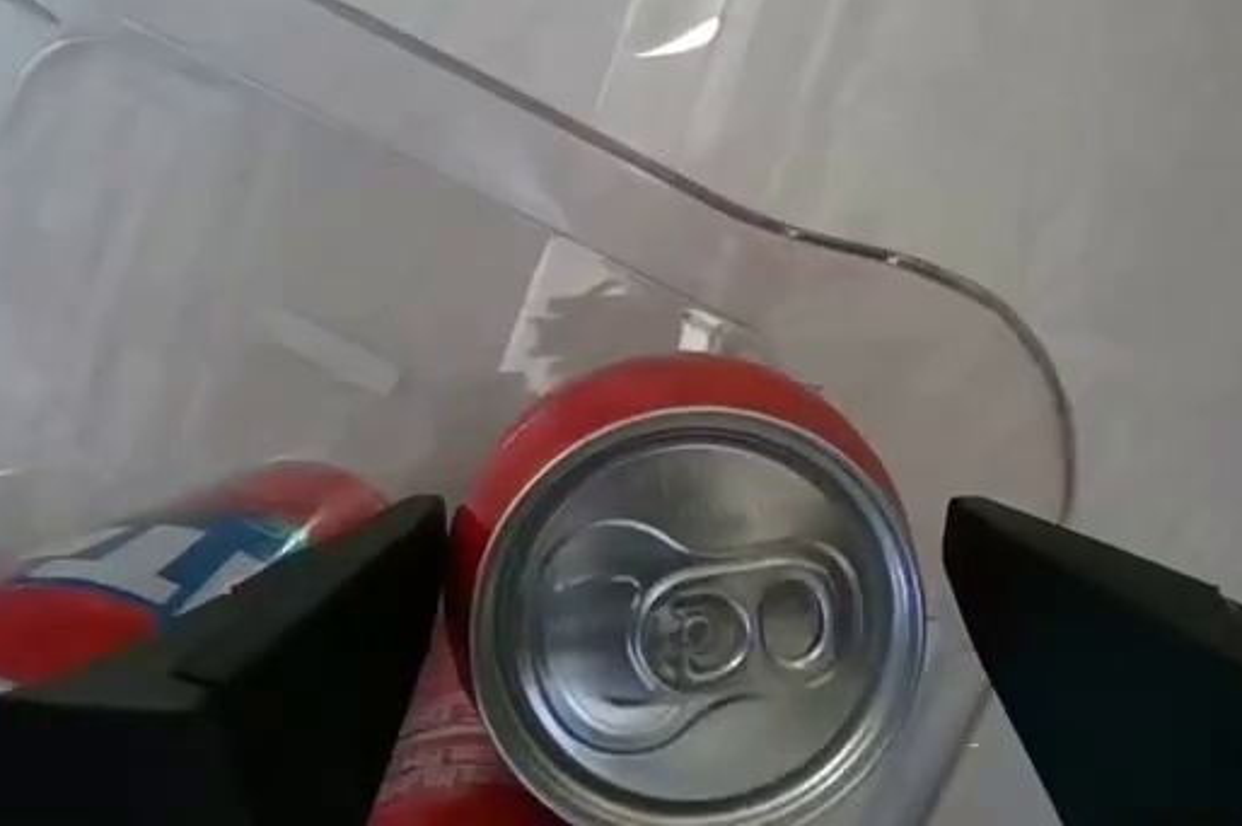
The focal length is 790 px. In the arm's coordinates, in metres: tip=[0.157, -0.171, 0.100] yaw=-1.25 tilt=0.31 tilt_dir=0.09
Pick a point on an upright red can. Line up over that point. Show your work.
Upright red can: at (689, 597)
Going straight down, the gripper lands at: (709, 534)
Gap right in the picture: about -0.004 m
Gap up in the picture: about -0.004 m
Picture right, in the arm's axes = (cos(yaw), sin(yaw)) = (cos(-1.25), sin(-1.25)) = (0.315, -0.949)
Picture up, in the arm's axes = (-sin(yaw), cos(yaw)) = (0.949, 0.315)
Move = gap right * picture right + gap up * picture up = -0.004 * (0.315, -0.949) + (-0.004) * (0.949, 0.315) = (-0.005, 0.003) m
Goal = tip + move = (0.157, -0.171) + (-0.005, 0.003) = (0.152, -0.168) m
Length of the move = sqrt((-0.005)^2 + 0.003^2) = 0.006 m
Lined up already (within 0.02 m)? 0.006 < 0.02, so yes
